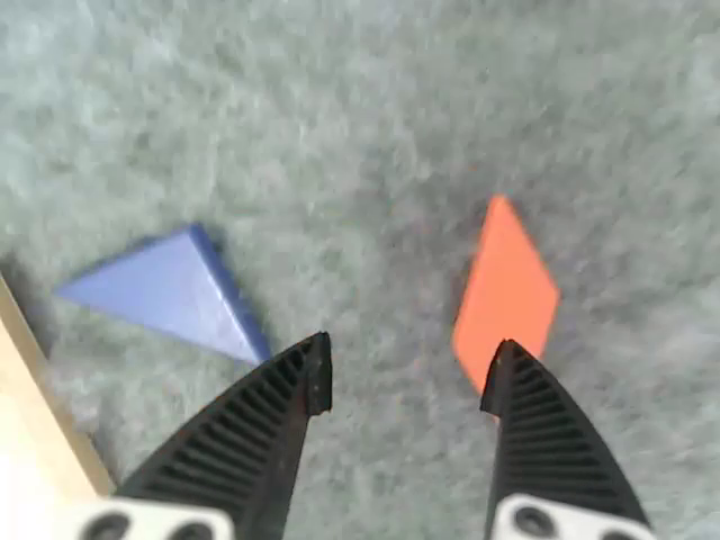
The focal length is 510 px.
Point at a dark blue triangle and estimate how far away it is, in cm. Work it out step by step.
Pixel: (170, 290)
Edges: (161, 330), (197, 225)
Apparent size = sqrt((197 - 161)^2 + (330 - 225)^2) = 111 px
Physical size ≈ 3.3 cm
Depth = focal length * physical size / apparent size = 510 * 3.3 / 111 = 15.2 cm
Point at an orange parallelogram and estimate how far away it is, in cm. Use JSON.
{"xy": [506, 295], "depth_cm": 15.1}
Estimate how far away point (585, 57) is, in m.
0.15
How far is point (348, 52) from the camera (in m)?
0.15
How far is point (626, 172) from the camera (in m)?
0.15
